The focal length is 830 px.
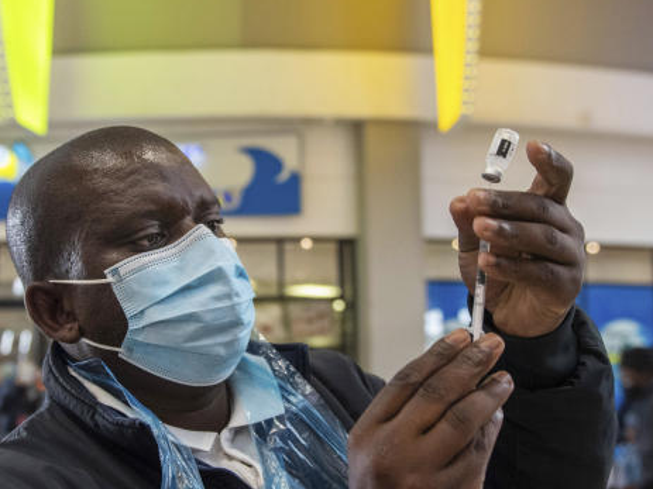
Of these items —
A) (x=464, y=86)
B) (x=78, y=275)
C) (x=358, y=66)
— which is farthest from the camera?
(x=358, y=66)

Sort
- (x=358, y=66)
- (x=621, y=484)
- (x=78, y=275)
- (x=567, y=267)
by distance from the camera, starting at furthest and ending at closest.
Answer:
(x=358, y=66), (x=621, y=484), (x=78, y=275), (x=567, y=267)

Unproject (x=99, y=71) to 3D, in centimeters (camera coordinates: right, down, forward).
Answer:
(-281, -214, 1005)

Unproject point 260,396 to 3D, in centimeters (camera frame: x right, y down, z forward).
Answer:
(-10, 23, 124)

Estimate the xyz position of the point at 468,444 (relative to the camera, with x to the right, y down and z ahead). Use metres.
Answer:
(0.13, 0.18, 0.77)

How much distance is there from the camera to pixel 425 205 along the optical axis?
1051 cm

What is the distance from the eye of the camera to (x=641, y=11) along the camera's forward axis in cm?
1138

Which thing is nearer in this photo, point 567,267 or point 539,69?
point 567,267

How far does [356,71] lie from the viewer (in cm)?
1020

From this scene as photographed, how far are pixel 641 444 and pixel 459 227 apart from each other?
3.91 meters

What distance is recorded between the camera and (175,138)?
10.5m

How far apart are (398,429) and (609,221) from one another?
11.1 m

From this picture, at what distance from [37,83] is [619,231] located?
7.61 m

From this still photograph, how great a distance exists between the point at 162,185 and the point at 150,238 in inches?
3.3

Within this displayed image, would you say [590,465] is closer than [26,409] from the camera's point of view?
Yes

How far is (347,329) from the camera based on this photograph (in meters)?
10.5

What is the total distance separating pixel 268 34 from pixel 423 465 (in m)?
9.96

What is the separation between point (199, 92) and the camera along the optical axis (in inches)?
392

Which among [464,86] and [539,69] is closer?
[464,86]

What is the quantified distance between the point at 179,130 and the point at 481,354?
9.88m

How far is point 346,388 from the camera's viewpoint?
1373 millimetres

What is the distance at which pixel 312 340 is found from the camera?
10.6 meters

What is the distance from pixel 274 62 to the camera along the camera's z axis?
33.0 feet
